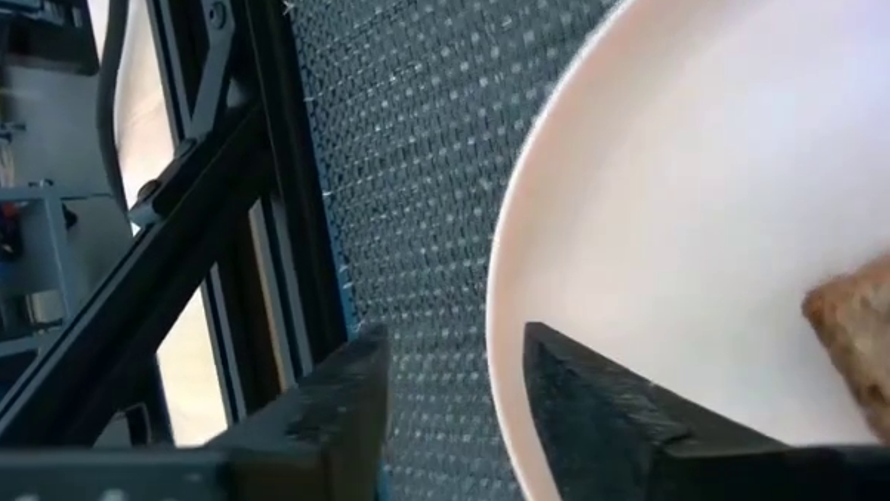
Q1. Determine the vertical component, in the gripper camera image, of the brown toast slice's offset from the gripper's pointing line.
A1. Up by 1.6cm

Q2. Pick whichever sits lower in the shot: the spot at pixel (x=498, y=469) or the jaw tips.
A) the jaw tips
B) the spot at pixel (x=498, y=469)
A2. B

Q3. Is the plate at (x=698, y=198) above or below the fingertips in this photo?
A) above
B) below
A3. A

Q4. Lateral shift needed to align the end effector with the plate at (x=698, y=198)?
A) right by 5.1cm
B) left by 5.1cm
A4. A

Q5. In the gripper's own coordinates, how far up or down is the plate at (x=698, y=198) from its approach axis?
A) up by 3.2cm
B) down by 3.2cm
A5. A

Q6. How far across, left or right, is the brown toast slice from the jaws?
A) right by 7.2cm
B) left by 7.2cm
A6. A

